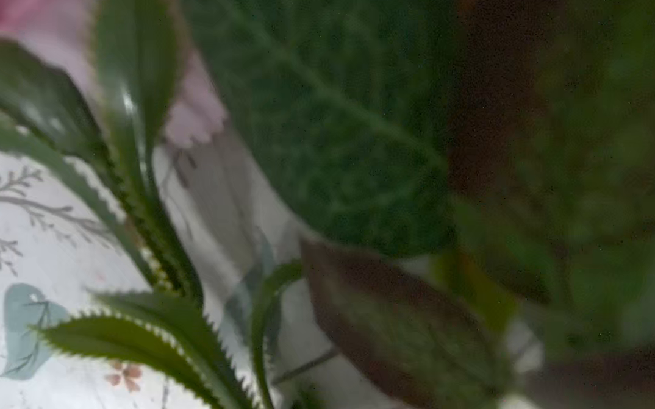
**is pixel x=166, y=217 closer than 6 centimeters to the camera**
no

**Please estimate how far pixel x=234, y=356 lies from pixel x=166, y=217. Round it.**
3 centimeters

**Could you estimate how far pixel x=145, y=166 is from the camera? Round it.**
7 centimeters

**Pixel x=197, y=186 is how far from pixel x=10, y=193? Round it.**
4 centimeters

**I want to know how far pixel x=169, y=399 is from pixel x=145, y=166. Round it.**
6 centimeters

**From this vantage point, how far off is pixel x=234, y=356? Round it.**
9 centimeters

